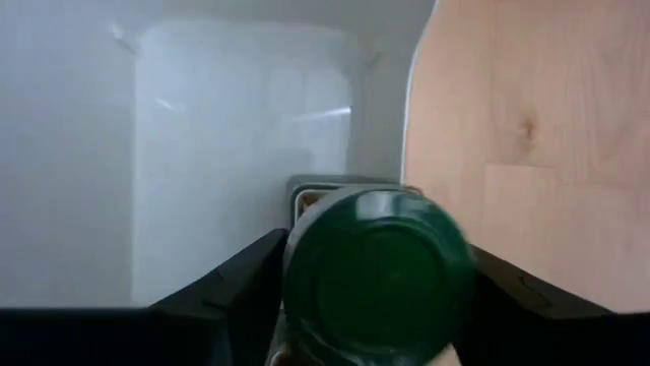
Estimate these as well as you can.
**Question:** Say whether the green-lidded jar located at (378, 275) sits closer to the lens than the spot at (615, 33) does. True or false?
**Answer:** true

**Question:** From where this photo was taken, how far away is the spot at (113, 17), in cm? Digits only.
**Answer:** 16

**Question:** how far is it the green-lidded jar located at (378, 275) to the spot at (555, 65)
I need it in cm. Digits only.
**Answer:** 19

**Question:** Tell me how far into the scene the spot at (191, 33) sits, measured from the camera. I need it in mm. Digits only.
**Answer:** 163

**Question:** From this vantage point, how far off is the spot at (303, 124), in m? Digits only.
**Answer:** 0.17

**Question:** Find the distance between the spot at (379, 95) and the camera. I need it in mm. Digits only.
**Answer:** 178

